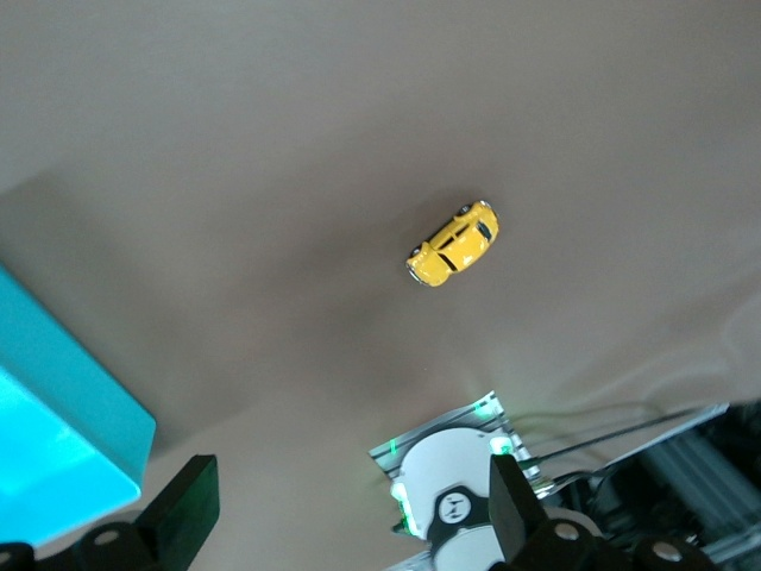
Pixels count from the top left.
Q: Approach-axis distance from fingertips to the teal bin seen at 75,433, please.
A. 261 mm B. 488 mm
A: A
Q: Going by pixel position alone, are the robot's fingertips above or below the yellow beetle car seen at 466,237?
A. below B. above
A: A
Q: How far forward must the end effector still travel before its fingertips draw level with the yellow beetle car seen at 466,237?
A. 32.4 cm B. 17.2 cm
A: A
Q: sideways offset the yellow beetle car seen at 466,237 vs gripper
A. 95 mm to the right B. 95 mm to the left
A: A
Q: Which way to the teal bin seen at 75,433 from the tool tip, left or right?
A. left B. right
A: A
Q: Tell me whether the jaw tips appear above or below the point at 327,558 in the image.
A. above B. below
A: A
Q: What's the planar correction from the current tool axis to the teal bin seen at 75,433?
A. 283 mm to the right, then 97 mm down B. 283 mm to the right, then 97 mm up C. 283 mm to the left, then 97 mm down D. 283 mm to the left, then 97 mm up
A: C
